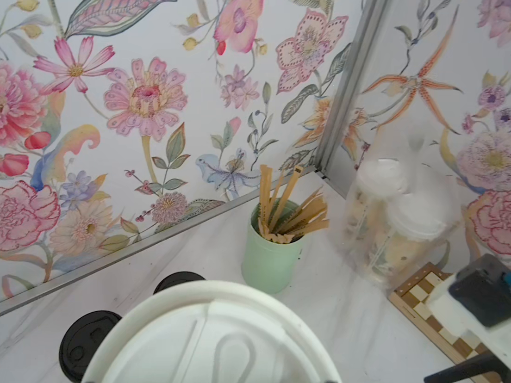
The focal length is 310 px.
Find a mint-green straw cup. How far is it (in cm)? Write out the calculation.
Location: (269, 259)
Edge pixels: (246, 243), (296, 261)
Apparent size = sqrt((296 - 246)**2 + (261 - 243)**2) = 53 px
True size ~ 9.4 cm
Depth = focal length * true size / apparent size = 310 * 9.4 / 53 = 55.0 cm
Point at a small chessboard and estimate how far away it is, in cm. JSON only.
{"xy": [408, 298], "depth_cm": 60.4}
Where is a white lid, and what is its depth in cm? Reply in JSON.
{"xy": [211, 369], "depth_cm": 8.8}
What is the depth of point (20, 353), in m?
0.549
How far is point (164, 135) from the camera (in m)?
0.593
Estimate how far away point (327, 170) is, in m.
0.905
